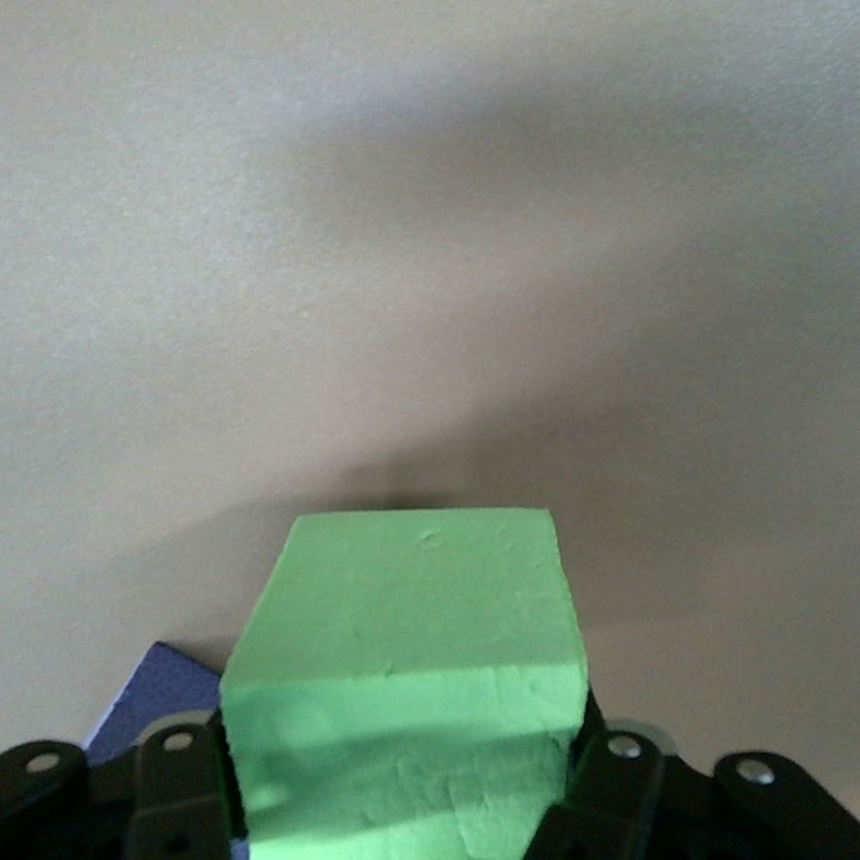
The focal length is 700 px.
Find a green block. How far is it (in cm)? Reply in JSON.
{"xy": [407, 676], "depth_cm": 11.0}
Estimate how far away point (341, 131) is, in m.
0.168
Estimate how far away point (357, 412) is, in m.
0.192
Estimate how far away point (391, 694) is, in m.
0.110
